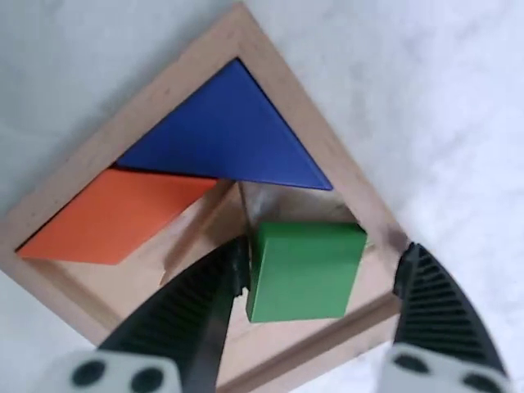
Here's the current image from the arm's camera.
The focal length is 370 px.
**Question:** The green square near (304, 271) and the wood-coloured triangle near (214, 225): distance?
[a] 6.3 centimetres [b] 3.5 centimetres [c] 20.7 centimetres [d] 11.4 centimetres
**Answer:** [b] 3.5 centimetres

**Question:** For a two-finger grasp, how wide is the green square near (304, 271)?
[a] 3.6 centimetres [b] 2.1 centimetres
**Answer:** [a] 3.6 centimetres

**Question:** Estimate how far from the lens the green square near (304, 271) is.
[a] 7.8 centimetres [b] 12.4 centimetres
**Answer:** [b] 12.4 centimetres

